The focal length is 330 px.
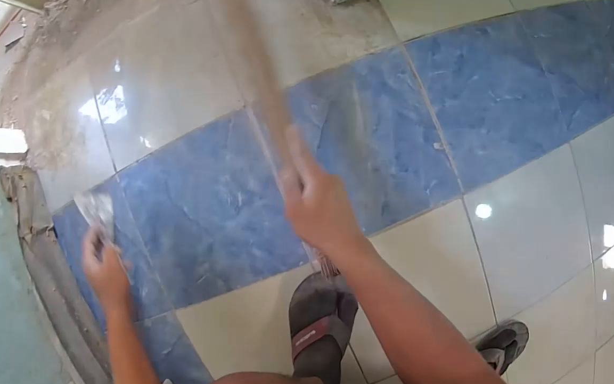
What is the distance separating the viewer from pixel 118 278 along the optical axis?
421 millimetres

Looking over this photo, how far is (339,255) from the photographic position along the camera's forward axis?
371 millimetres

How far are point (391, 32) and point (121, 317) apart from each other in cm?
65.6

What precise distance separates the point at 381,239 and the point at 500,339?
33.3cm

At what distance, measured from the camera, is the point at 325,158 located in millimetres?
565

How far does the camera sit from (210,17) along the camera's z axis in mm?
549

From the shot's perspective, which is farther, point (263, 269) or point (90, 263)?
point (263, 269)

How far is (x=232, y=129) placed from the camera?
1.878 ft

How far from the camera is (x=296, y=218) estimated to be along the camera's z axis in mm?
389

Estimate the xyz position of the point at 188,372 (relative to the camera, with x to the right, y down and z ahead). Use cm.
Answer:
(-25.2, 38.2, 58.5)

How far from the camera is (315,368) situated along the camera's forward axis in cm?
49.9

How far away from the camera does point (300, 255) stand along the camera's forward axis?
1.897 ft

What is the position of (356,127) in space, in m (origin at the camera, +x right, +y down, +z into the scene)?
(0.086, -0.113, 0.558)

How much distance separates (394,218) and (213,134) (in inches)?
14.16

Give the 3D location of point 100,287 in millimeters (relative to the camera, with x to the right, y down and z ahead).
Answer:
(-310, 143, 404)

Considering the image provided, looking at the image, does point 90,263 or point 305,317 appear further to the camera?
point 305,317

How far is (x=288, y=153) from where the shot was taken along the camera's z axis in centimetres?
42.6

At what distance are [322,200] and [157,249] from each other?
383 mm

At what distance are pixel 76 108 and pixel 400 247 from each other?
731 mm

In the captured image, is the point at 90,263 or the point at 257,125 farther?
the point at 257,125

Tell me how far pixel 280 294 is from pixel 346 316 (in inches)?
4.96
